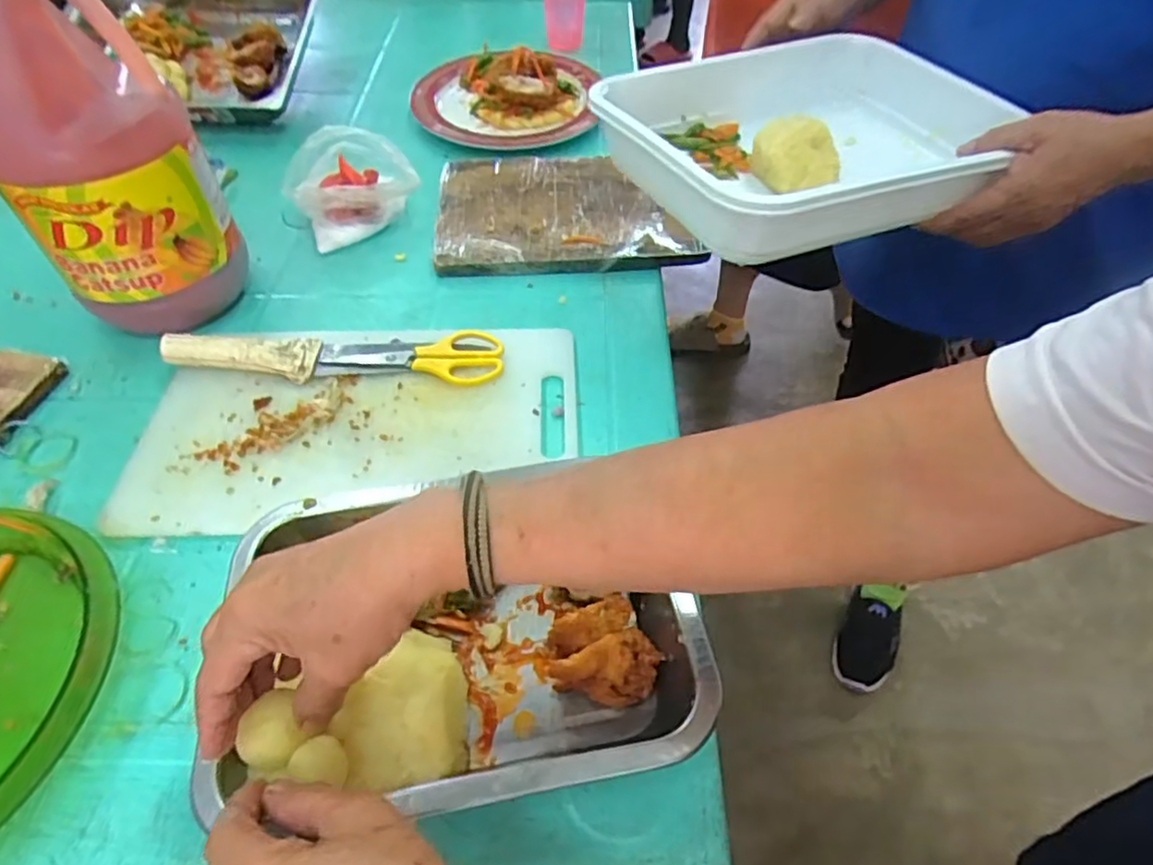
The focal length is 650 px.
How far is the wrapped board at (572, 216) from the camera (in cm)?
68.7
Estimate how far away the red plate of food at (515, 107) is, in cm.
80.9
